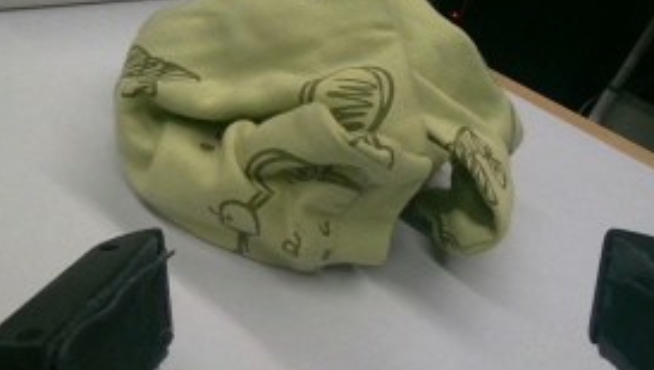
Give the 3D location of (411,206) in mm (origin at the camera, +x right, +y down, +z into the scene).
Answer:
(42, 11, 258)

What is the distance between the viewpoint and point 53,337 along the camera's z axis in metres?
0.06

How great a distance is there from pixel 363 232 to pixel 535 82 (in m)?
1.83

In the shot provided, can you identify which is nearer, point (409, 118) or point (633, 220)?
point (409, 118)

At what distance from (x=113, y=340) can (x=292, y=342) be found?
0.363 ft

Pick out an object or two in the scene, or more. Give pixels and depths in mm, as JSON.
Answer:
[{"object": "crumpled green cloth", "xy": [311, 113], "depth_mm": 171}]

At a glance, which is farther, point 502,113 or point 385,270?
point 502,113

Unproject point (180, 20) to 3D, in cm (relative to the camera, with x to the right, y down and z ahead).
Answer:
(-6.1, -6.8, 22.1)

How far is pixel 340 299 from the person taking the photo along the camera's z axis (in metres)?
0.20

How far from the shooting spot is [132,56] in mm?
221

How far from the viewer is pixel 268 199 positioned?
0.18 metres

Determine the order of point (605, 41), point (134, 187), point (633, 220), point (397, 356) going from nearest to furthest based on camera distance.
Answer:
point (397, 356) < point (134, 187) < point (633, 220) < point (605, 41)

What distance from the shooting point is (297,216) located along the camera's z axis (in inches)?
7.35

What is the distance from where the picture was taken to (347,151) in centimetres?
16.7

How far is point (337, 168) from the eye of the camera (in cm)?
18.0

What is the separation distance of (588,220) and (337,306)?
18.5 centimetres

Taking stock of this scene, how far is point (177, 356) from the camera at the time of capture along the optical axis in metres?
0.16

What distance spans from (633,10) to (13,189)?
5.710 ft
